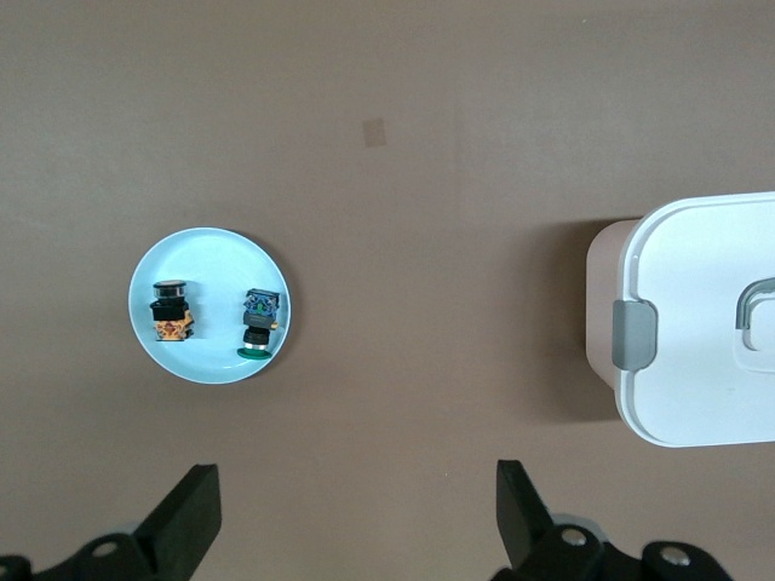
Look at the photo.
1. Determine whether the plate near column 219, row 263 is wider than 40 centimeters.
no
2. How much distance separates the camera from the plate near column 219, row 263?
55.0 centimeters
